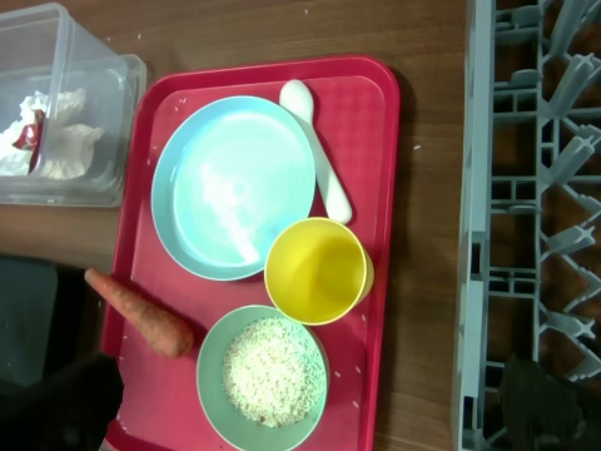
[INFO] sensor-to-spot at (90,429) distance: 85 millimetres
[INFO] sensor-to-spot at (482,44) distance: 252 millimetres
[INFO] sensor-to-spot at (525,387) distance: 84 millimetres
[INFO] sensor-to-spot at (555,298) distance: 298 millimetres
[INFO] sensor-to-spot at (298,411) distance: 349 millimetres
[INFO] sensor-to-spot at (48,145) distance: 391 millimetres
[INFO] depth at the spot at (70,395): 78 millimetres
